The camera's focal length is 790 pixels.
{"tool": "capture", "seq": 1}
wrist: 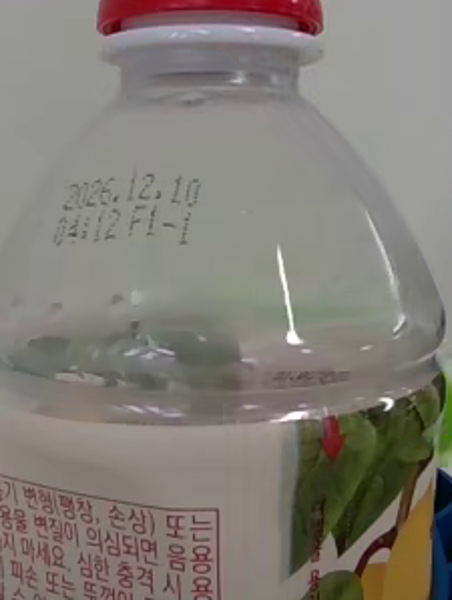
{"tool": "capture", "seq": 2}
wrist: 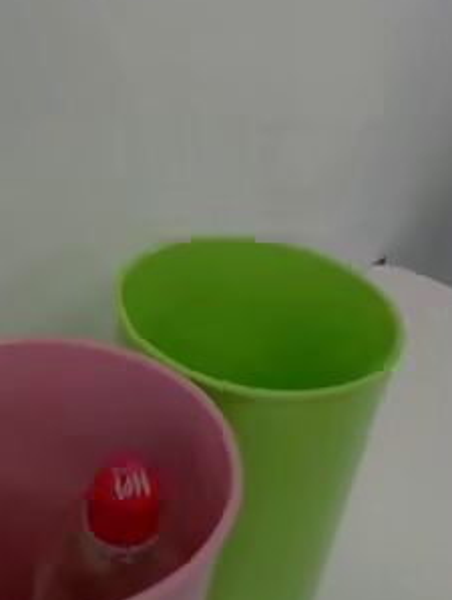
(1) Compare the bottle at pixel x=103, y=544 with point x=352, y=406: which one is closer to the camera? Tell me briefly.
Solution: the bottle at pixel x=103, y=544
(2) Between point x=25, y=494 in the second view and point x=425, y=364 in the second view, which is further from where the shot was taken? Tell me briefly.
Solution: Point x=425, y=364 in the second view is the more distant one.
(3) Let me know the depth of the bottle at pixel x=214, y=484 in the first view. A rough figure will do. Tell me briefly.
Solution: Roughly 90 mm from the viewpoint.
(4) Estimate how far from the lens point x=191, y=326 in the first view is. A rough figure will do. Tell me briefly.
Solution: Estimated at 91 mm.
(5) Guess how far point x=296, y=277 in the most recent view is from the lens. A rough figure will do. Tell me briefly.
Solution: Estimated at 518 mm.
